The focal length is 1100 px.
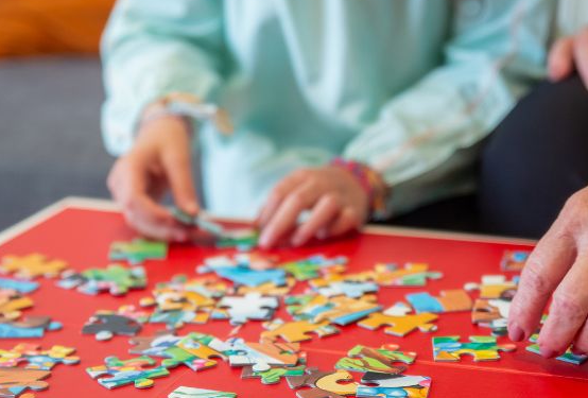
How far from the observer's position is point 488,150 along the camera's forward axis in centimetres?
132

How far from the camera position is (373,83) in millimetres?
1467

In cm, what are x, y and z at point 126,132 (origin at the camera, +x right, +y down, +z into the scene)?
(-20, -8, 135)

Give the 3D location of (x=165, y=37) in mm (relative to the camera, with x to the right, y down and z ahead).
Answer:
(-167, -209, 1445)

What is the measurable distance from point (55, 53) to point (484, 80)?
1185 millimetres

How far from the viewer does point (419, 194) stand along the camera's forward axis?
4.53 ft

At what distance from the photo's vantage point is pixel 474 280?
100cm

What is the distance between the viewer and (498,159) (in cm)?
128

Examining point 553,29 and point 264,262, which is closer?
point 264,262

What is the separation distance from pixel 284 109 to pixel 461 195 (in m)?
0.26

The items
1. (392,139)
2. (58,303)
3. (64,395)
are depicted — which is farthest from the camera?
(392,139)

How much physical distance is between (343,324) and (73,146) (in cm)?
106

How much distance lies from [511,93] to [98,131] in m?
0.80

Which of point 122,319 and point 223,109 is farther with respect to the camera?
point 223,109

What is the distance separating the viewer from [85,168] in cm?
180

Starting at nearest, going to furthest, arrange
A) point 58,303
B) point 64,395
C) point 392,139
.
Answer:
point 64,395, point 58,303, point 392,139

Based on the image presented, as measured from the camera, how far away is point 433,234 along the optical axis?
116cm

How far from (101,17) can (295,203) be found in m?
1.25

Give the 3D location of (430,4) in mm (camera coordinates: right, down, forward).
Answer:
(178, -254, 1446)

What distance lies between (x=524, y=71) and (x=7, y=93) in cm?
106

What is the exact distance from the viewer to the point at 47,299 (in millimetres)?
987

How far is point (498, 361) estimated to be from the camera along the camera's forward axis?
2.70 feet

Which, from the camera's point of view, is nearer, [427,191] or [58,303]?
[58,303]
